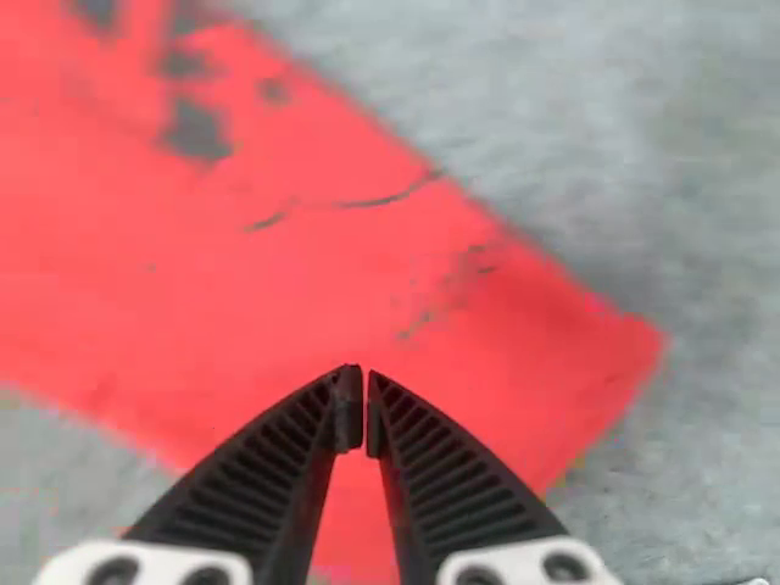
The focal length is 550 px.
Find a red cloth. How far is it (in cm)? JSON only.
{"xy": [183, 285], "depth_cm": 18.8}
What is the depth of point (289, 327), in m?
0.196
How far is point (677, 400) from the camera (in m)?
0.218
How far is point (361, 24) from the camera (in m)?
0.168
